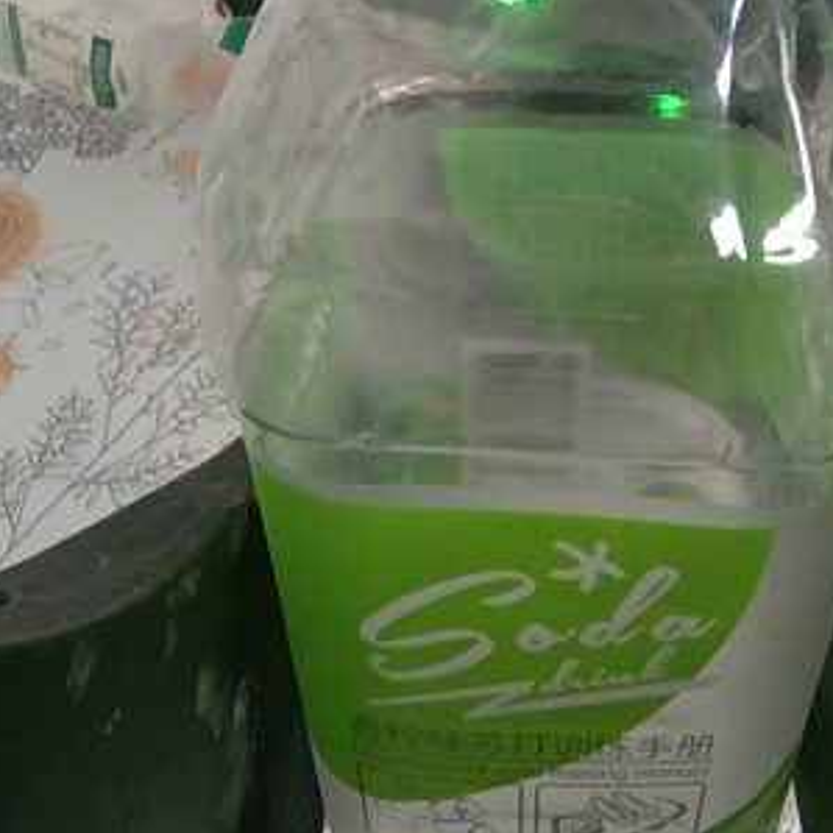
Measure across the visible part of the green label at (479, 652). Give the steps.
Physical size ≈ 3.9 cm
Opposite edges: (290, 631), (714, 678)
Size in pixels = √((714 - 290)² + (678 - 631)²) = 427 px
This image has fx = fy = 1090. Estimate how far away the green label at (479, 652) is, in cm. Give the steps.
Distance = focal length · physical size / size in pixels = 1090 · 3.9 / 427 = 10.0 cm
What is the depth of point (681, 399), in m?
0.09
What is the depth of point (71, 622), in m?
0.07
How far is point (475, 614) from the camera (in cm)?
9.2
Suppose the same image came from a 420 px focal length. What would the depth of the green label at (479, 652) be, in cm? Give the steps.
Distance = focal length · physical size / size in pixels = 420 · 3.9 / 427 = 3.8 cm
